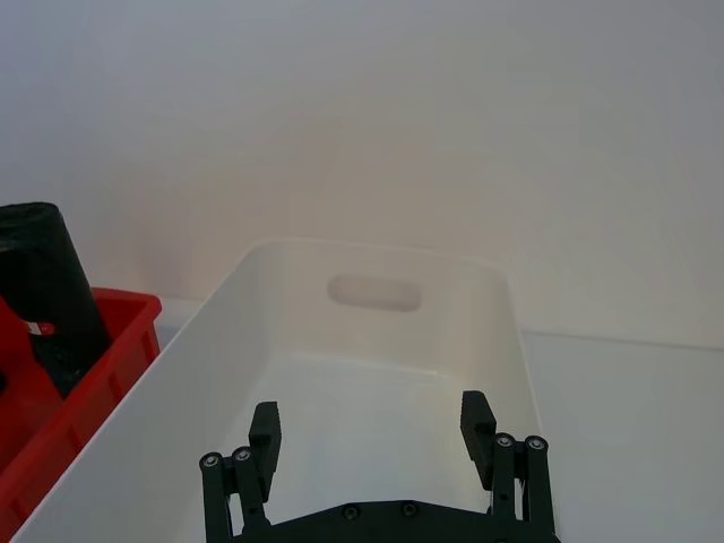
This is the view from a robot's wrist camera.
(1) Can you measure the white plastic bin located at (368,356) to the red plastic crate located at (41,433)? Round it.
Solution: 23 cm
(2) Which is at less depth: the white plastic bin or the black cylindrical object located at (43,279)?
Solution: the black cylindrical object
